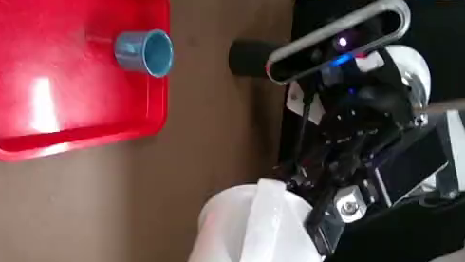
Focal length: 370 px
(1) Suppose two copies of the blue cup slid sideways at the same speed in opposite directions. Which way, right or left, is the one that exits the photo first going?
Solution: left
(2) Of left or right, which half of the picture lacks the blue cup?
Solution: right
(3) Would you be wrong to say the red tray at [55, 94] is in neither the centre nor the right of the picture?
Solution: no
